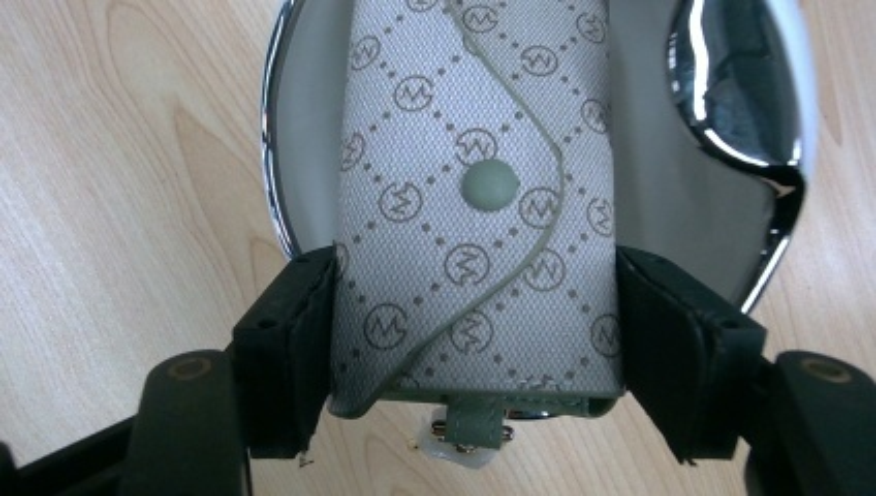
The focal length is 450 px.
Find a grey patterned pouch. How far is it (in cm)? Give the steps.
Location: (470, 195)
Edge pixels: (339, 223), (612, 223)
Apparent size = 612 - 339 = 273 px
Physical size: about 5.2 cm
Distance = focal length * physical size / apparent size = 450 * 5.2 / 273 = 8.6 cm
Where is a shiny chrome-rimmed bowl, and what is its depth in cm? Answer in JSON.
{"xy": [763, 156], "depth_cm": 8.2}
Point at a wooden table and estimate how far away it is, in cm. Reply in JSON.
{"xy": [124, 207], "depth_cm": 16.9}
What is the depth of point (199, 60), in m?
0.17
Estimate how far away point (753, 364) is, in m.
0.07
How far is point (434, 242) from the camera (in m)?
0.08
